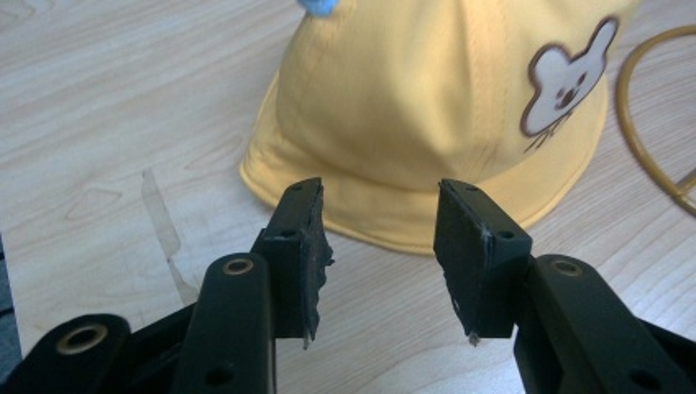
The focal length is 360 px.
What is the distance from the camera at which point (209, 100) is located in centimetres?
22.6

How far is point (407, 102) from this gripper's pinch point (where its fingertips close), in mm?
45

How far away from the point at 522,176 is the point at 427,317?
0.294ft

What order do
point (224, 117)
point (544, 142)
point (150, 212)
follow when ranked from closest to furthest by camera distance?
point (544, 142)
point (150, 212)
point (224, 117)

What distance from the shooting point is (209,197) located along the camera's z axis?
201 millimetres

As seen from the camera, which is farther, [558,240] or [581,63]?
[558,240]

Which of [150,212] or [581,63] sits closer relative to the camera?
[581,63]

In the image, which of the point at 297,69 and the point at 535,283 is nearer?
the point at 535,283

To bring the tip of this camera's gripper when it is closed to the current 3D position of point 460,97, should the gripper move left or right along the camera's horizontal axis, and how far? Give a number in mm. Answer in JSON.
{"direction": "right", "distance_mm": 30}

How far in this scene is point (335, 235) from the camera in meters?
0.193

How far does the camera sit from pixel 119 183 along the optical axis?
20.4 cm

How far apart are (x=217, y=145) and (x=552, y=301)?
0.196 meters

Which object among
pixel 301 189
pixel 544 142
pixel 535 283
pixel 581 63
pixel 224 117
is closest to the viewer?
pixel 535 283

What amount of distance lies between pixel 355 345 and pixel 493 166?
10.5 cm

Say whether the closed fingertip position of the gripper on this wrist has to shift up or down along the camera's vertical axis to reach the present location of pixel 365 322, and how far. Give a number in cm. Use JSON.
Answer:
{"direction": "down", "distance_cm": 5.5}

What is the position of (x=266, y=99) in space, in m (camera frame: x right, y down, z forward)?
(-0.050, -0.060, 0.220)

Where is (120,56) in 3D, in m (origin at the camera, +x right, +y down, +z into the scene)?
(-0.154, -0.095, 0.239)

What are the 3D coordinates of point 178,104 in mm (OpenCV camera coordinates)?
(-108, -59, 225)

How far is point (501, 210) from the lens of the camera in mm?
87

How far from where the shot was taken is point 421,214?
17.6 centimetres

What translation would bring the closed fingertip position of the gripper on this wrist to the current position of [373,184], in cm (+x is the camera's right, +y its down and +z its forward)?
(0.2, -1.3, 5.7)

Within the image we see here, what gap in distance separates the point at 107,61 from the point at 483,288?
0.273 m

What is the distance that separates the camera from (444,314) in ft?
0.583

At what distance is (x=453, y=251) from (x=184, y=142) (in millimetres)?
181

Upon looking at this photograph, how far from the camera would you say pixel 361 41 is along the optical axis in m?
0.127

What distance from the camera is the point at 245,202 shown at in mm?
200

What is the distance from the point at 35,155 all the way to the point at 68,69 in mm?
64
